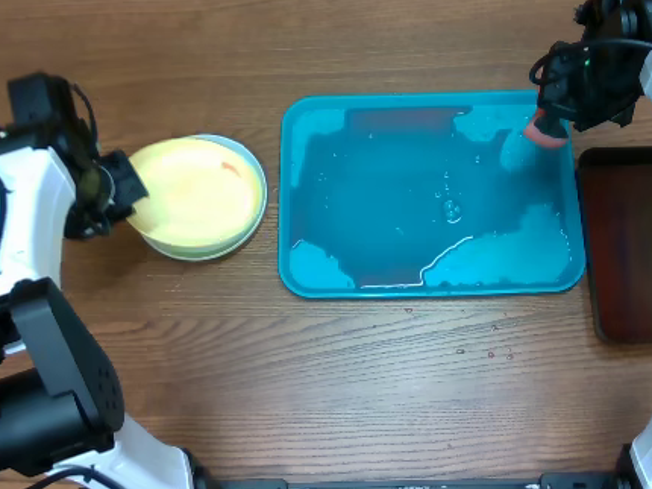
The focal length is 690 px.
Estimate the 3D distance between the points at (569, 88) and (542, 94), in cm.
2.9
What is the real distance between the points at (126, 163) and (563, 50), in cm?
50.0
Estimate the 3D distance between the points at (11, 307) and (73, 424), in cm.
9.0
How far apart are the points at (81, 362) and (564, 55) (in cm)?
54.9
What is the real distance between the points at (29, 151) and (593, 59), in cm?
52.4
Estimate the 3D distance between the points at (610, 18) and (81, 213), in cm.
56.6
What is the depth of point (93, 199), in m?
0.74
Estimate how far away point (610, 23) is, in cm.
58.3
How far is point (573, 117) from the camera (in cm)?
74.1
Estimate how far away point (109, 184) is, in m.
0.76
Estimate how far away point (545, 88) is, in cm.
71.9
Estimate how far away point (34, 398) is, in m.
0.47
